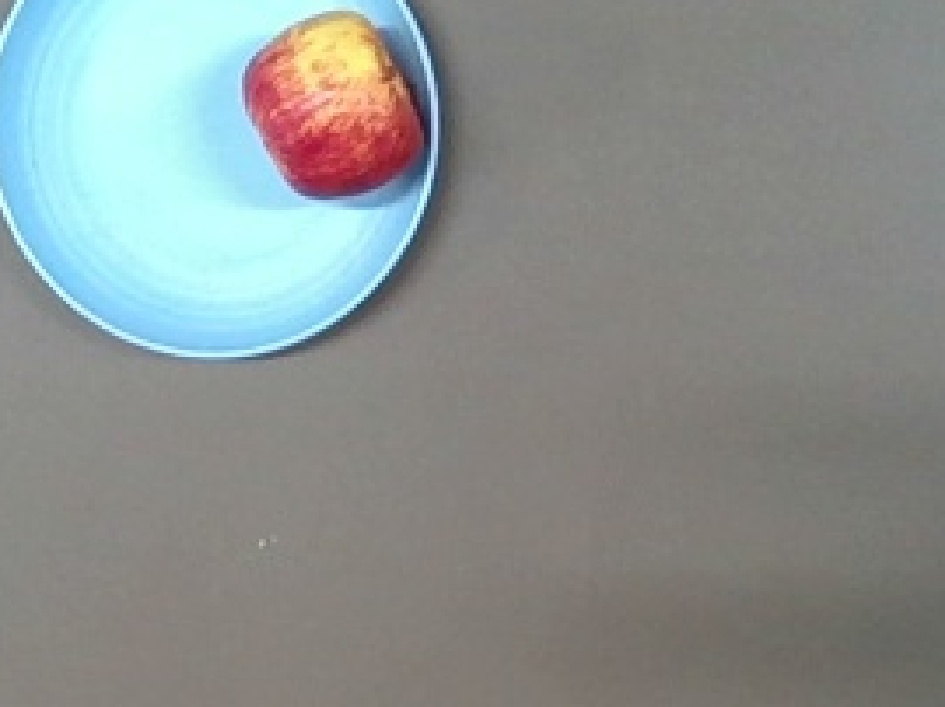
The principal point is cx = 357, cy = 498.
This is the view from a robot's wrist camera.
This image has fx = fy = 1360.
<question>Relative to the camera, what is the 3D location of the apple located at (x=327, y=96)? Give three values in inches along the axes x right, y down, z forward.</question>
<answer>-0.5, -6.2, 21.0</answer>
